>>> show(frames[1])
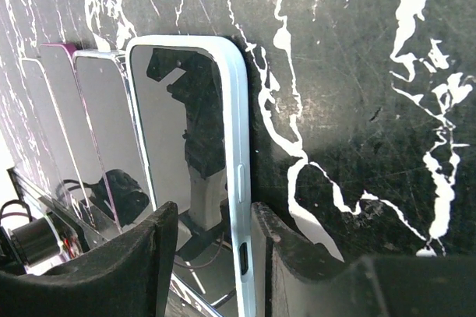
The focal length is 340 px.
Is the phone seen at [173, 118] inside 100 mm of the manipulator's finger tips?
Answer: Yes.
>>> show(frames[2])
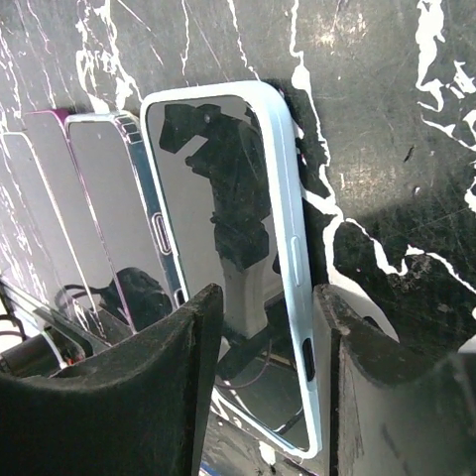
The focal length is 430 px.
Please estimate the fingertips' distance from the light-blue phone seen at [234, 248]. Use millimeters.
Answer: 26 mm.
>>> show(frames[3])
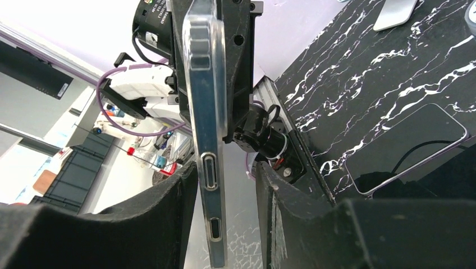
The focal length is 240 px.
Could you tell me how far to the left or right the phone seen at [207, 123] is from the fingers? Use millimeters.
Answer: Left: 4 mm.
